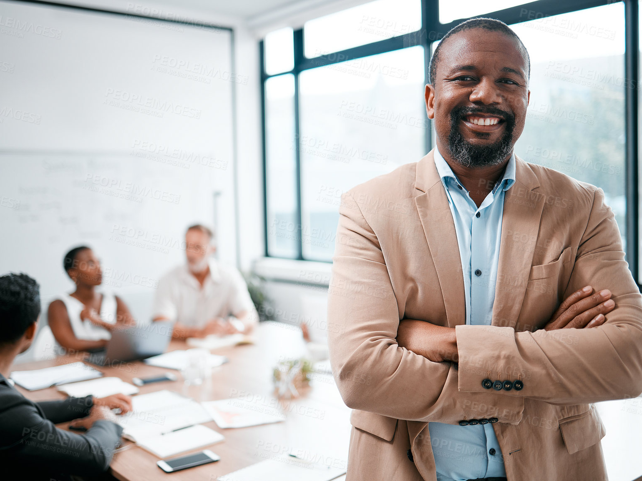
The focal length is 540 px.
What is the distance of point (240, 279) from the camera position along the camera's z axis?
4.28 metres

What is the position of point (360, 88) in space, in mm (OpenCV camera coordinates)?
(378, -1465, 5165)

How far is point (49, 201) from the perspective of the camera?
461cm

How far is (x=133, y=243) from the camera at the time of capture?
513 centimetres

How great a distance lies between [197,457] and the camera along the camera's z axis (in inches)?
71.8

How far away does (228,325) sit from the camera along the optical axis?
3.57 meters

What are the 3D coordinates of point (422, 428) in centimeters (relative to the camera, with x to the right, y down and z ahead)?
(23, 43, 122)

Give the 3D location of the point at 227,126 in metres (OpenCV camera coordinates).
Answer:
(-1.01, -1.24, 5.79)

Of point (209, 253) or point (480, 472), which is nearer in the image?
point (480, 472)

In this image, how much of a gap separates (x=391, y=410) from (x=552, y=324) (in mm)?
449

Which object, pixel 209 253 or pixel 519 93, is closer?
pixel 519 93

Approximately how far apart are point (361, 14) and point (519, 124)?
13.4 feet

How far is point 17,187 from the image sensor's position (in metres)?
4.45

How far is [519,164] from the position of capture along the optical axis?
1401mm

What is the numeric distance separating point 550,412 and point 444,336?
0.99ft

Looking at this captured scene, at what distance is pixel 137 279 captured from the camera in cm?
513

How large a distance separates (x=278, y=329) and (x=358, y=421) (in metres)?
2.61

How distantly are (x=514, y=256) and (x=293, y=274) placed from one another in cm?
435

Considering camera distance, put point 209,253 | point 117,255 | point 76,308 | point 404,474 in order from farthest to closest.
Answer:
1. point 117,255
2. point 209,253
3. point 76,308
4. point 404,474

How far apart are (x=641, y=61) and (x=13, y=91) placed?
471cm

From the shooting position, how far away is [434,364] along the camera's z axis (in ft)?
3.95

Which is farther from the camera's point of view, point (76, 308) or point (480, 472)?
point (76, 308)

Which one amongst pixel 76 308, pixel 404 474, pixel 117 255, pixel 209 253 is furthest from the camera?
pixel 117 255
